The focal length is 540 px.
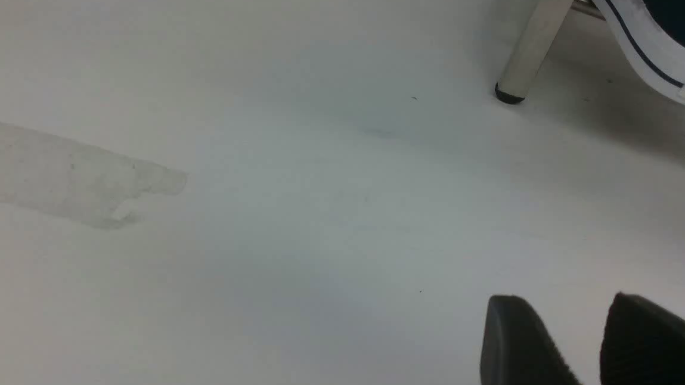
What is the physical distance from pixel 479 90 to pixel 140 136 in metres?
0.228

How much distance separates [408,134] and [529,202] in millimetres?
84

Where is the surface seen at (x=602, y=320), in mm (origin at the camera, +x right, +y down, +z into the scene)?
(129, 64, 263)

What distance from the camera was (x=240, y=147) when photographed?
30.2 centimetres

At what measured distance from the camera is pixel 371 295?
250 mm

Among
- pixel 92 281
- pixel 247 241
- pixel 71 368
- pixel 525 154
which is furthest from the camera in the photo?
pixel 525 154

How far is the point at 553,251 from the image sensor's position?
0.290m

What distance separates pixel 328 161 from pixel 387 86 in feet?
0.296

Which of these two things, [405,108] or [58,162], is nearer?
[58,162]

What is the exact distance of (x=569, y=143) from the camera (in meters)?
0.360

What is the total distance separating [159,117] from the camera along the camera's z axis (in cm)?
30.7

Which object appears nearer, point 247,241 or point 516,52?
point 247,241

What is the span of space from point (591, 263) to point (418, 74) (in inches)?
6.90

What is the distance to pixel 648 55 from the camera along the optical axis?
30.5 centimetres

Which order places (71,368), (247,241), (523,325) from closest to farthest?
(523,325) → (71,368) → (247,241)

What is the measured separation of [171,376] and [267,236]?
3.12 inches

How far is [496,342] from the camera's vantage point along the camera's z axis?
3.97 inches

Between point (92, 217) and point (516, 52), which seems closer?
point (92, 217)

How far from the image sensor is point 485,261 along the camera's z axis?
0.276 metres

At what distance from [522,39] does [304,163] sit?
0.169m

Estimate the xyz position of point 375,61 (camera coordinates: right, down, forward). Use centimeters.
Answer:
(2.4, -9.3, 38.6)

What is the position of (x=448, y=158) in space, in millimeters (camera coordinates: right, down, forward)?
(65, -21, 328)

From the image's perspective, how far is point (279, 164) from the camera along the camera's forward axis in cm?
29.9
